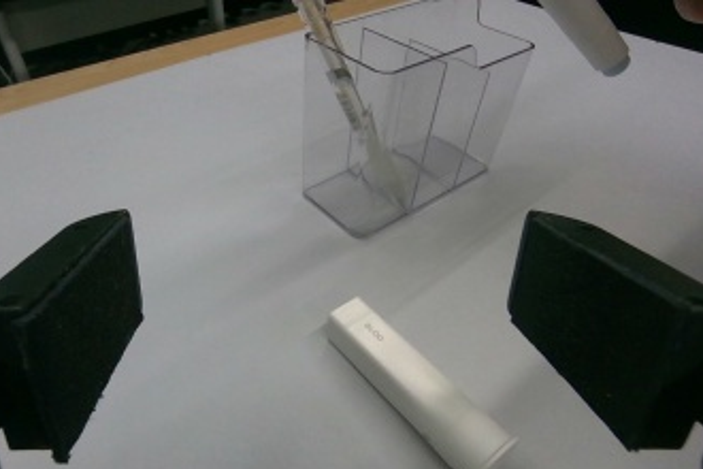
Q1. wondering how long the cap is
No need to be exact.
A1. Probably 9 cm.

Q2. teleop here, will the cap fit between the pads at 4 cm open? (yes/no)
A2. yes

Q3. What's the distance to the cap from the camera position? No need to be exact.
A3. Somewhere near 19 cm.

